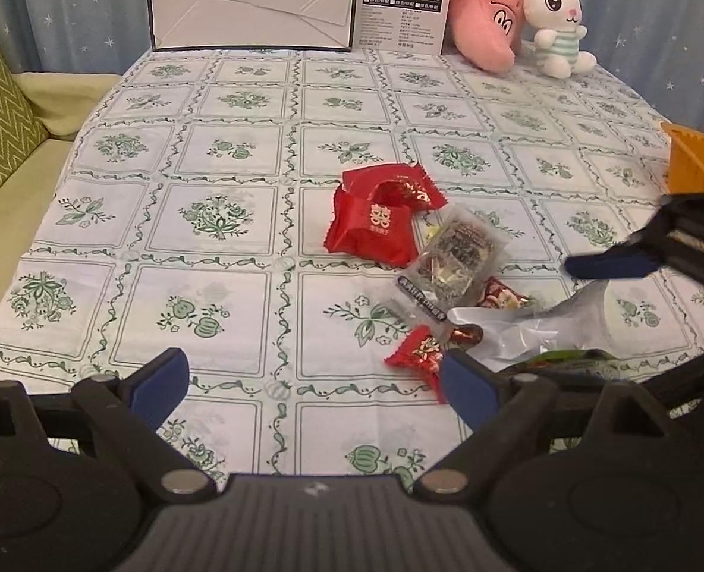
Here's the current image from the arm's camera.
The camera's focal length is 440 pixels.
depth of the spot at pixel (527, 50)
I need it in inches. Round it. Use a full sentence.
Measured from the camera, the spot at pixel (527, 50) is 23 inches away.

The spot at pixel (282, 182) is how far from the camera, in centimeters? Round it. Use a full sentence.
The camera is separated from the spot at pixel (282, 182) by 33 centimeters.

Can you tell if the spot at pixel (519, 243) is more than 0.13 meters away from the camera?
yes

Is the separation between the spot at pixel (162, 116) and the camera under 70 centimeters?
yes

